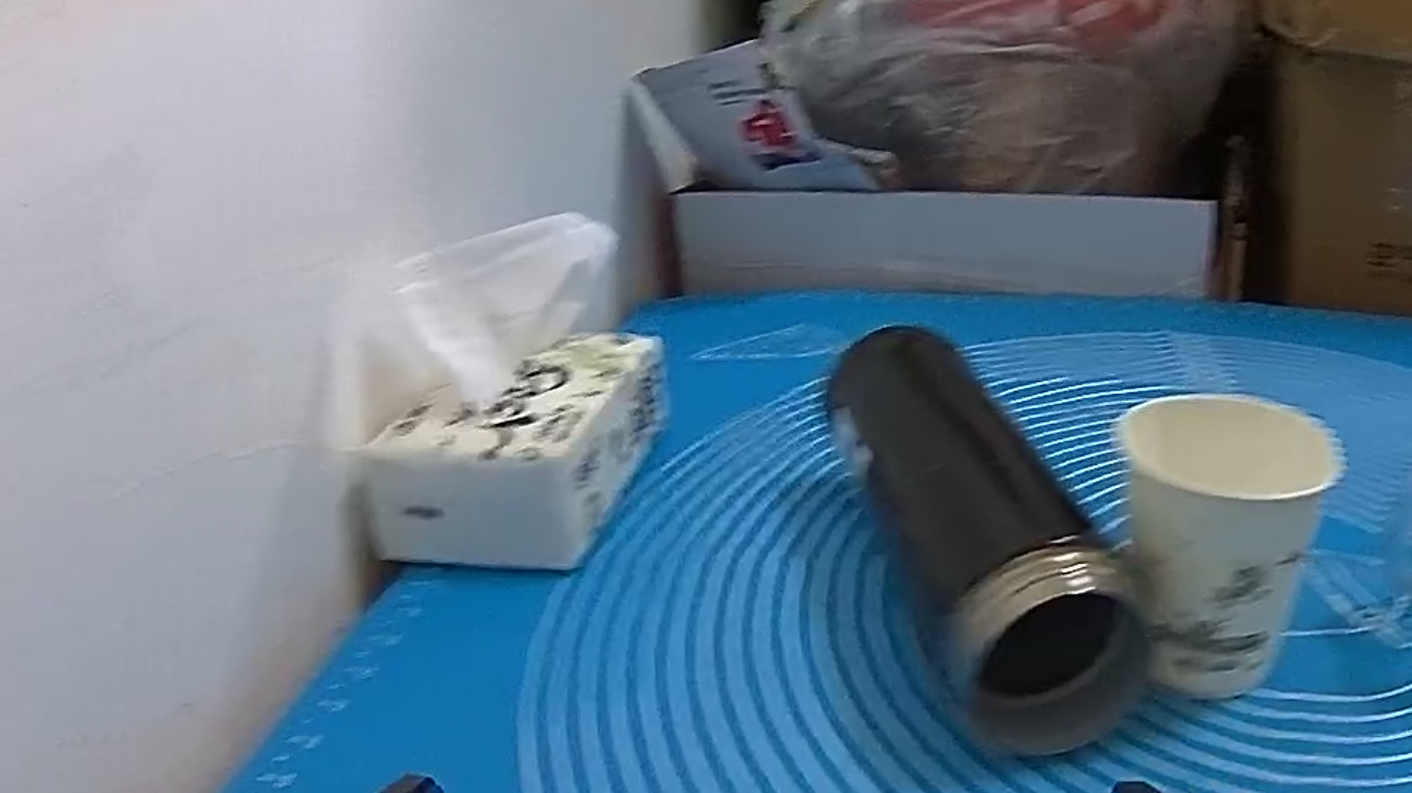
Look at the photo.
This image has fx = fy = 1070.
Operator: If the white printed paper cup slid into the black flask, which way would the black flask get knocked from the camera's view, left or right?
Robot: left
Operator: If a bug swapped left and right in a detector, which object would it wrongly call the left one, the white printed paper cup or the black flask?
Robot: the white printed paper cup
